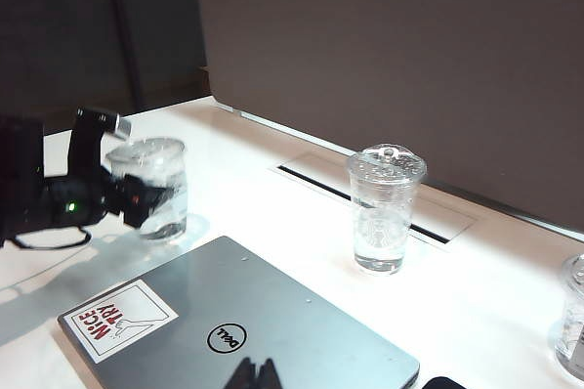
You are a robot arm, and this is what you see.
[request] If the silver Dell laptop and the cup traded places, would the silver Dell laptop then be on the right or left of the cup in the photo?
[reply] Right
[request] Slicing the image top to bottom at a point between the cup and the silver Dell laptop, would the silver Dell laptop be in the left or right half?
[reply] Left
